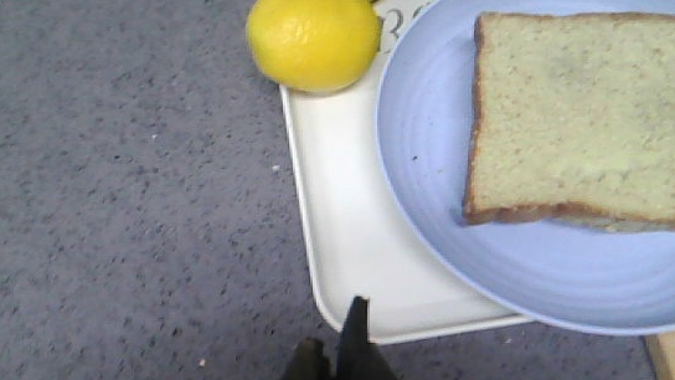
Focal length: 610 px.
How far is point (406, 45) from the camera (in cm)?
34.1
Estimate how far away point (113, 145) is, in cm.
35.3
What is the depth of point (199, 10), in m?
0.38
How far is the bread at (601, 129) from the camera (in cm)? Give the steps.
Actual size ≈ 10.8 cm
Endpoints: (601, 14), (601, 226)
Size in pixels = 226 − 14 = 212 px
Distance from the camera = focal length × actual size / size in pixels = 610 × 10.8 / 212 = 31.1 cm
